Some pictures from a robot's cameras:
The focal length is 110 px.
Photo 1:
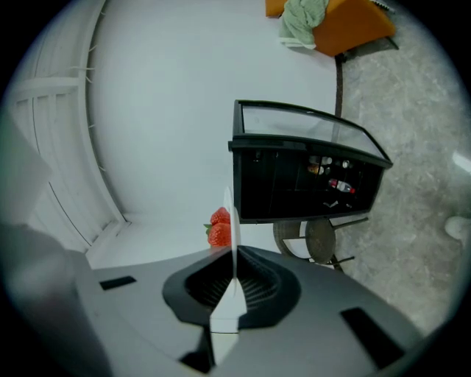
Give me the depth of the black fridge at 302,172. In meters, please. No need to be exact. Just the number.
0.73
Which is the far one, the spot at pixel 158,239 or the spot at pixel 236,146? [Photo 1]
spot at pixel 158,239
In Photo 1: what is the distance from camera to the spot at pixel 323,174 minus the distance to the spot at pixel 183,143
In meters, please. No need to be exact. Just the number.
-0.19
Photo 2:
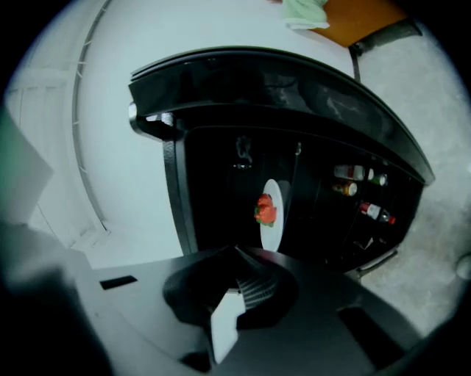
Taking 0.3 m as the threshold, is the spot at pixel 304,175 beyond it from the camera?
yes
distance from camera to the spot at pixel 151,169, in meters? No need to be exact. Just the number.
0.69
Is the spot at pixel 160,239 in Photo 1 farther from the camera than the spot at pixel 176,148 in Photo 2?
yes
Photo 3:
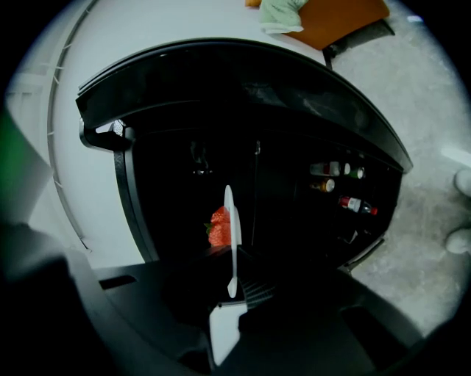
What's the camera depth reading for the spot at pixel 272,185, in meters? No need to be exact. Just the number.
0.45
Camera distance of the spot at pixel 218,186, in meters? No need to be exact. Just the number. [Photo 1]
1.10
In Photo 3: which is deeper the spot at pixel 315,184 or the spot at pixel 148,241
spot at pixel 315,184
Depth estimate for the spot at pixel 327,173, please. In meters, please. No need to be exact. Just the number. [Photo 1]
0.68
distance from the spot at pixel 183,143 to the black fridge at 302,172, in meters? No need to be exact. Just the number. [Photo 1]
0.99
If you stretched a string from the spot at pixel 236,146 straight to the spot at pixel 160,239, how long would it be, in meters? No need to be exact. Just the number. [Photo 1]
1.37
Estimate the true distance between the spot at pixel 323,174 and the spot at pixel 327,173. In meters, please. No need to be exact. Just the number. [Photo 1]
0.04
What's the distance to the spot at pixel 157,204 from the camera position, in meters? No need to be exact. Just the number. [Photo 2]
0.81
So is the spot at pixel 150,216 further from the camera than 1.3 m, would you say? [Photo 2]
no
